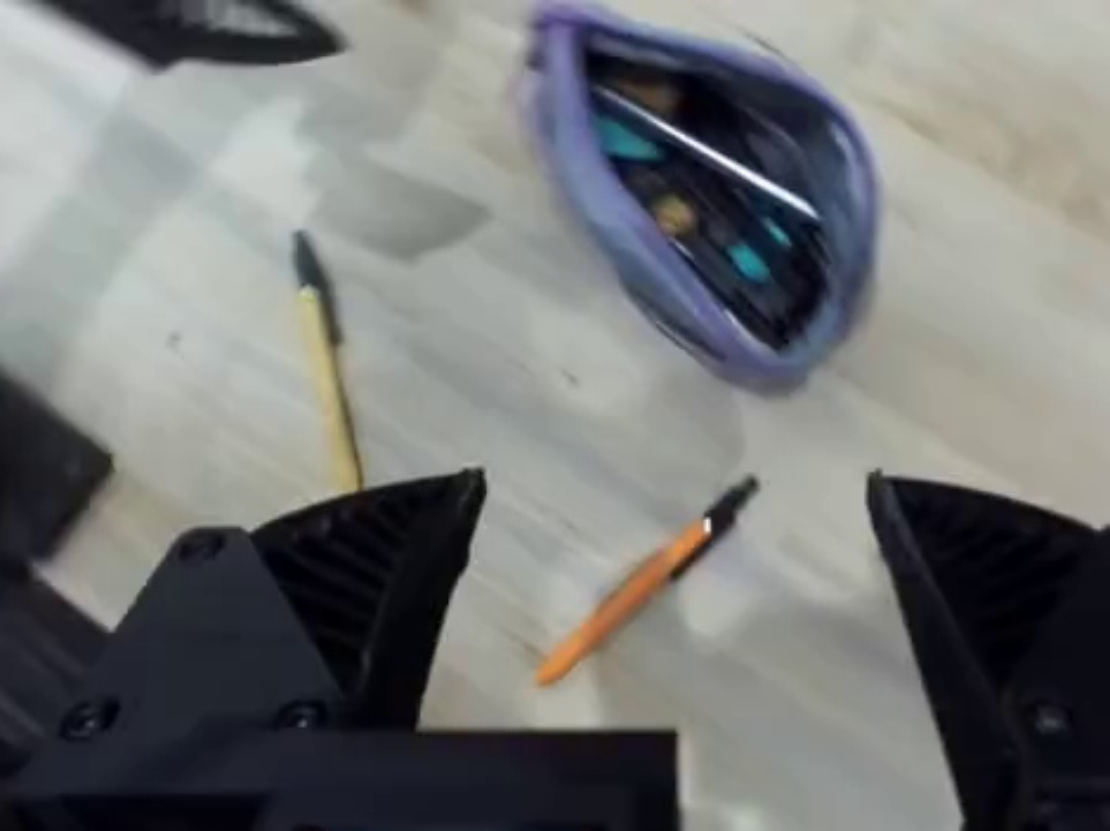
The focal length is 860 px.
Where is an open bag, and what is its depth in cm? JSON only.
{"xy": [704, 201], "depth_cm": 43.9}
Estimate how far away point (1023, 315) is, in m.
0.44
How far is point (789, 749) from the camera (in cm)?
41.5
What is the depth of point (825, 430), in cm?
43.7
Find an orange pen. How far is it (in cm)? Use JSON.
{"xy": [645, 579], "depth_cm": 42.6}
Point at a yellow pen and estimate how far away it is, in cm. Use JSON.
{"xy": [327, 355], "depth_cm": 45.5}
